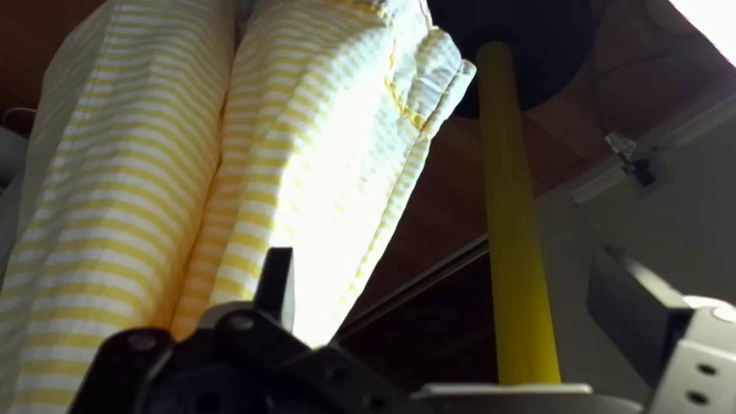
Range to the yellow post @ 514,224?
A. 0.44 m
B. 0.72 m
B
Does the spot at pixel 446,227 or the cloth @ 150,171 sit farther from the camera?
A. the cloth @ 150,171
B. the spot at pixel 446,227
B
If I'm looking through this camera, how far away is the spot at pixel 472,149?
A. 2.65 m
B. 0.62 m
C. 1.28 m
C
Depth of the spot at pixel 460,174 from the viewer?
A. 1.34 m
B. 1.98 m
A
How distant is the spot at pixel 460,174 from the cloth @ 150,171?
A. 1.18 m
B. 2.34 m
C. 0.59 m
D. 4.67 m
A
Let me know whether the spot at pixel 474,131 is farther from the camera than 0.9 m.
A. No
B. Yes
B
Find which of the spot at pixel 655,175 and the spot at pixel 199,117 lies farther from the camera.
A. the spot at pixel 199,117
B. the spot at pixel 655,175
B
